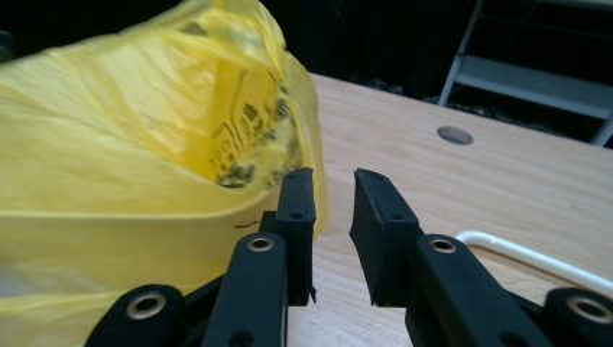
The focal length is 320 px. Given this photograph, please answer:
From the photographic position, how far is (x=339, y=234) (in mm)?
283

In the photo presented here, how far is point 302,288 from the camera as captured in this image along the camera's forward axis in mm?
77

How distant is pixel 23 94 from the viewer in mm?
169

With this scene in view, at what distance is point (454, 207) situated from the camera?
0.322 meters

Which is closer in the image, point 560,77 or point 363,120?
point 363,120

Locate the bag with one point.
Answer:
(107, 145)

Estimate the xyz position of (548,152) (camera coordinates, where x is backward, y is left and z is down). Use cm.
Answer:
(-42.1, -32.8, -2.8)

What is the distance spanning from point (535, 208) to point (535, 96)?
1.559 meters

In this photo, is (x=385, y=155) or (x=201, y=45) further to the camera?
(x=385, y=155)

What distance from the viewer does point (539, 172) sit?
382mm

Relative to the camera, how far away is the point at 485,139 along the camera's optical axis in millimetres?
435

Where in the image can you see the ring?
(535, 256)

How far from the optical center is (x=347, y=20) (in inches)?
66.86

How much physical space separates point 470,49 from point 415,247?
189.9 cm

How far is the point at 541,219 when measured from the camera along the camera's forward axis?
31.8 centimetres

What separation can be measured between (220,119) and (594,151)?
1.660ft

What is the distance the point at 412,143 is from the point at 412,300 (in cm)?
36.6

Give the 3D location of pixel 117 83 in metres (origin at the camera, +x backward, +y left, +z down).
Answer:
(-0.195, 0.117, -0.056)

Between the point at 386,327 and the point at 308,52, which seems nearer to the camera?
the point at 386,327
